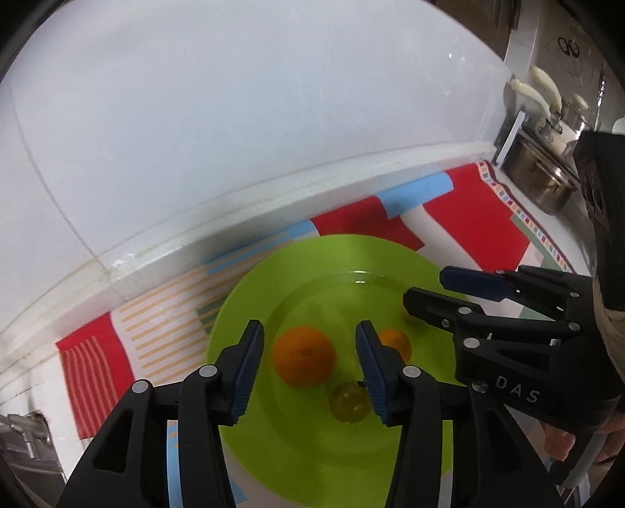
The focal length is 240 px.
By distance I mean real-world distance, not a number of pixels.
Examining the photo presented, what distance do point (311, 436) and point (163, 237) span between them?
18.1 cm

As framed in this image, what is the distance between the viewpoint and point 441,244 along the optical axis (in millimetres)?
243

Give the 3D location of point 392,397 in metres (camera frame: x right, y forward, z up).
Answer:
(0.028, 0.070, -0.045)

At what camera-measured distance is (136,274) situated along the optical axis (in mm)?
154

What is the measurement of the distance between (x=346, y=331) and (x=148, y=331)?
160mm

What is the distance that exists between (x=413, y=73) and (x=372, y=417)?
298 mm

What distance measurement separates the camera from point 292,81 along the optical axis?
127mm

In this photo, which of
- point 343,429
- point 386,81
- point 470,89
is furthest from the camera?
point 470,89

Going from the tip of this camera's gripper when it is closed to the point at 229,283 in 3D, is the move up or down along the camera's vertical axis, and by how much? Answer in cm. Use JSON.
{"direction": "up", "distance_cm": 2.0}

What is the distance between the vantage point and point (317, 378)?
0.136m

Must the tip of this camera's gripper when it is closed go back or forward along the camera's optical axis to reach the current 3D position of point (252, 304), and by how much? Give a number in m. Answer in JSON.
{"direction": "forward", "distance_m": 0.039}

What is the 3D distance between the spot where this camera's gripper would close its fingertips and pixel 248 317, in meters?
0.055

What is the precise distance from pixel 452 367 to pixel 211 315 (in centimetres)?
19.8

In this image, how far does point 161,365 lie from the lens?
0.149 meters

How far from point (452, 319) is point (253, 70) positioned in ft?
0.593

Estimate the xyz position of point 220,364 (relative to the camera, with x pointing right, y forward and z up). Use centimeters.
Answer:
(-3.4, 8.2, -3.8)

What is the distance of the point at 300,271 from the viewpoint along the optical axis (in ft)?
0.627

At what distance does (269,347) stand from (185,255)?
97mm

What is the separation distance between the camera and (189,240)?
0.170 metres

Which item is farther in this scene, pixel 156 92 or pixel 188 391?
pixel 156 92

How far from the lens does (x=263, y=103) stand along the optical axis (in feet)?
0.430

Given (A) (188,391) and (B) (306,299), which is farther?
(B) (306,299)

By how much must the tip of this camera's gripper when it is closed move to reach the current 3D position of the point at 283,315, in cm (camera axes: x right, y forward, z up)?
(-1.9, 4.7, -0.3)

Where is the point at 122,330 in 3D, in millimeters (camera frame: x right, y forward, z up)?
(-157, 150, -55)

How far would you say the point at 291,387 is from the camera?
14.8cm

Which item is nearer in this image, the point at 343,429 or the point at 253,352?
the point at 253,352

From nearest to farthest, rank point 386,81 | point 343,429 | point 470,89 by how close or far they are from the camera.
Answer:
point 343,429 < point 386,81 < point 470,89
